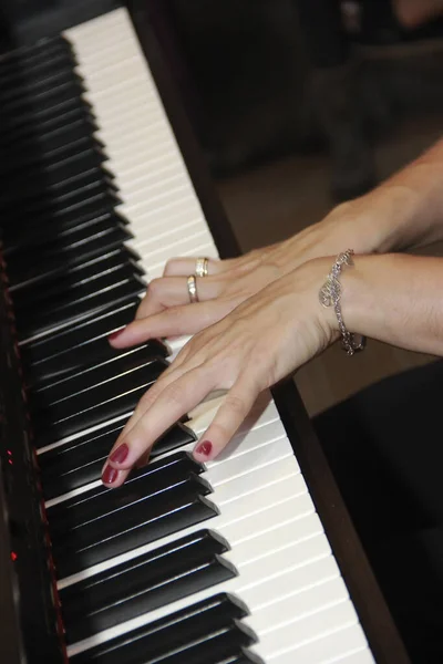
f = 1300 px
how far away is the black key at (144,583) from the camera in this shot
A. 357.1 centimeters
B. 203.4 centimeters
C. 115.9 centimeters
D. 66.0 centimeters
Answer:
D. 66.0 centimeters
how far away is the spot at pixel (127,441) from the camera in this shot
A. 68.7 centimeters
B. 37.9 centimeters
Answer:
A. 68.7 centimeters
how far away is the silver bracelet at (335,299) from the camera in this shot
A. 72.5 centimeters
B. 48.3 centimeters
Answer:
A. 72.5 centimeters
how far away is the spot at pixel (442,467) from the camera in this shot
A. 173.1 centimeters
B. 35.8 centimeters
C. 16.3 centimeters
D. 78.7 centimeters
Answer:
D. 78.7 centimeters
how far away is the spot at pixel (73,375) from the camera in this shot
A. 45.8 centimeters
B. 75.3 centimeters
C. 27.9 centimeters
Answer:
B. 75.3 centimeters
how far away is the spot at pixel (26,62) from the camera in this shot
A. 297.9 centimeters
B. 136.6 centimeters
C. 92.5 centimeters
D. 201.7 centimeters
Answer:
C. 92.5 centimeters
